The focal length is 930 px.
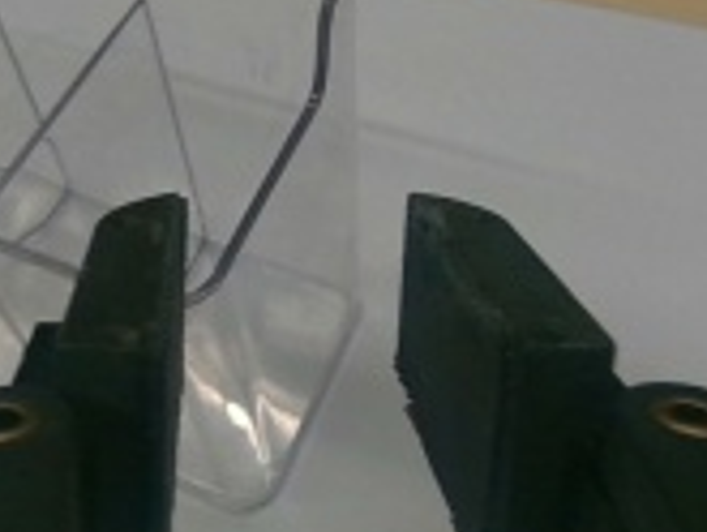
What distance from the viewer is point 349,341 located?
0.707ft

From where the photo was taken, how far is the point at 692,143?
0.244 meters

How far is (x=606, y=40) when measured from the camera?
0.871 ft

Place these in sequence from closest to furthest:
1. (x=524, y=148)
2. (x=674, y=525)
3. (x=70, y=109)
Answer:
1. (x=674, y=525)
2. (x=70, y=109)
3. (x=524, y=148)

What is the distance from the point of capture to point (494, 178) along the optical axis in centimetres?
24.1

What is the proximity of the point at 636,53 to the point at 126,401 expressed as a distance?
0.724 ft

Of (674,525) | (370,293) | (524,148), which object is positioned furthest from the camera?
(524,148)

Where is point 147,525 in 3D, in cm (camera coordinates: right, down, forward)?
(-1.7, 2.2, 7.8)

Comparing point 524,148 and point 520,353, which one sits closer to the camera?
point 520,353

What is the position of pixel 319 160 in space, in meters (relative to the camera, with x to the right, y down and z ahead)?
(-0.006, -0.017, 0.149)

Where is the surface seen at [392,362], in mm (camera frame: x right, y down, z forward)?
(8, 21, 213)

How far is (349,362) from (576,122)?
91 millimetres

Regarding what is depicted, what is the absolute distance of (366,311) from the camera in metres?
0.219

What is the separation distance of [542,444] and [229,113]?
0.377ft

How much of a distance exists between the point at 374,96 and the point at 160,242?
17.3cm

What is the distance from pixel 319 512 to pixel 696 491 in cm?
13.7

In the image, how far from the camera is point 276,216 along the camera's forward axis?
0.136 m

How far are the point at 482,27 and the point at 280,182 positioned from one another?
6.20 inches

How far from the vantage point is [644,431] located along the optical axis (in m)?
0.072

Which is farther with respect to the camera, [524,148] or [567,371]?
[524,148]

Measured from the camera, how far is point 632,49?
26.3 centimetres

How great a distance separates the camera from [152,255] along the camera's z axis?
89mm
